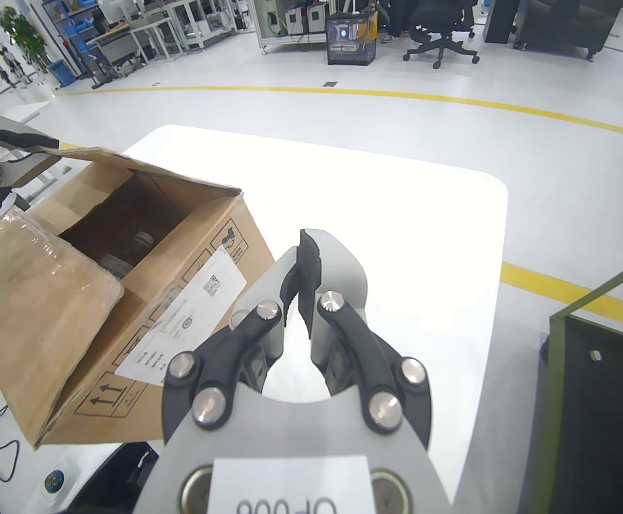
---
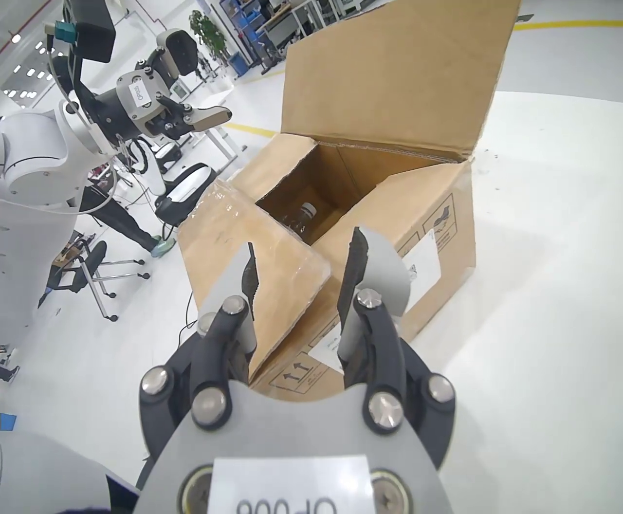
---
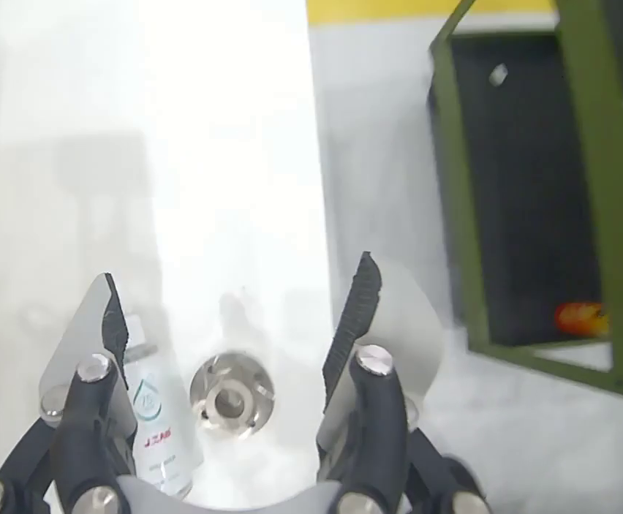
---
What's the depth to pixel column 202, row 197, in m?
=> 0.23 m
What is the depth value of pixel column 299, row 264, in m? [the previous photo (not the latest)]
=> 0.17 m
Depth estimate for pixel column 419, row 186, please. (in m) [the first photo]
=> 0.41 m
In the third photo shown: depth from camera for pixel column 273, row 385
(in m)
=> 0.22 m
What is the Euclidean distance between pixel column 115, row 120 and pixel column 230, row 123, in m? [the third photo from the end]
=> 1.74 m
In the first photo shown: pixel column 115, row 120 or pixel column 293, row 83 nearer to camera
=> pixel column 293, row 83
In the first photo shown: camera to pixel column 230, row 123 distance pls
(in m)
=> 2.03 m
